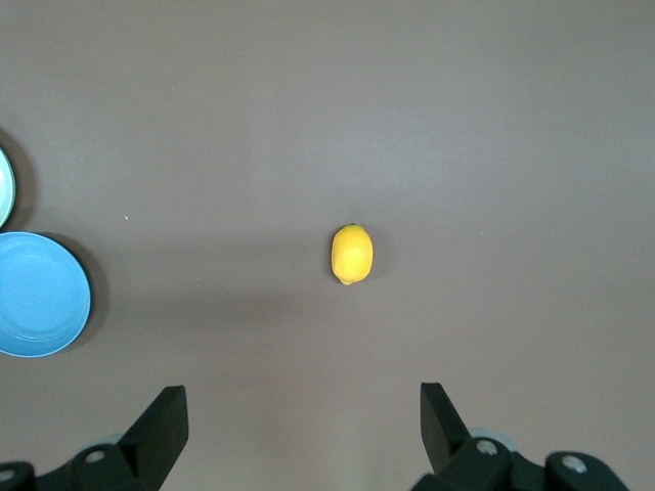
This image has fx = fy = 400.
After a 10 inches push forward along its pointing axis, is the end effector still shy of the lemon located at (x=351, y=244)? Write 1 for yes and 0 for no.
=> 1
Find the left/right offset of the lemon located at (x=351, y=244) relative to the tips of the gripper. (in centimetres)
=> right 4.5
